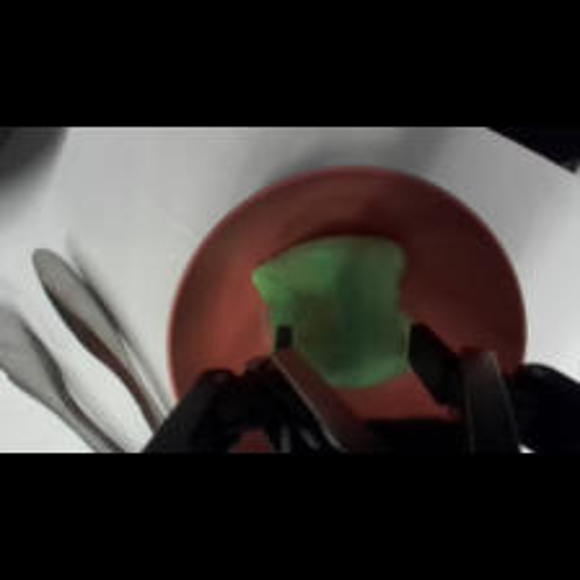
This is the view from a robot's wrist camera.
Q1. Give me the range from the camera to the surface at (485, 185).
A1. approx. 7.8 inches

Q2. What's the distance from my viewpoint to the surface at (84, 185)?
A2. approx. 7.4 inches

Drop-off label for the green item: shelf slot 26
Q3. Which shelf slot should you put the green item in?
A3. Shelf slot 26.

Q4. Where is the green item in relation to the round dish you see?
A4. The green item is in the round red dish.

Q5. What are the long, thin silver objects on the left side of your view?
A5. They look like metal table knives.

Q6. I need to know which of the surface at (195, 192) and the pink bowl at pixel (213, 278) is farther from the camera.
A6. the surface at (195, 192)

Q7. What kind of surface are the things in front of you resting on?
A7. A white surface.

